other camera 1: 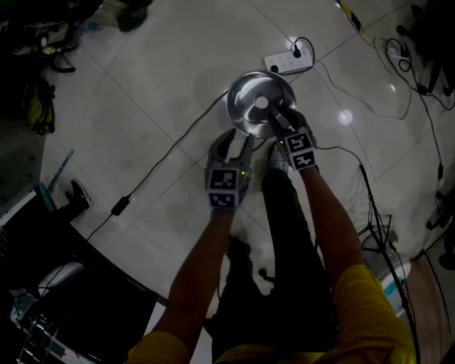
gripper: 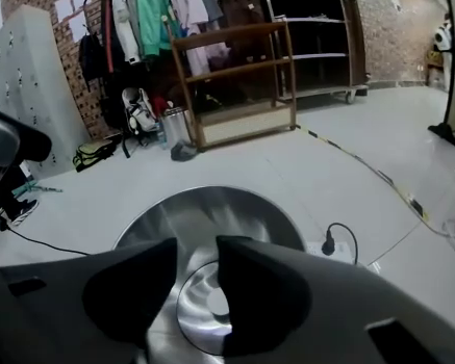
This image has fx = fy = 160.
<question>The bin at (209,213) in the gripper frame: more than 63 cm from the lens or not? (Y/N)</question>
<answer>N</answer>
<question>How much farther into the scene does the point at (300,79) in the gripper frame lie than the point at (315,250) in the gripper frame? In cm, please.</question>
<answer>90.5</answer>
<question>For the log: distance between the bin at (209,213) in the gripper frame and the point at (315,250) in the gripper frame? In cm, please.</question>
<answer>31.5</answer>
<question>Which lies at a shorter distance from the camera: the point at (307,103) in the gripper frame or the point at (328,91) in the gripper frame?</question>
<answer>point at (328,91) in the gripper frame</answer>
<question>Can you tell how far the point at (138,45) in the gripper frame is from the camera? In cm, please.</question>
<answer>67.6</answer>
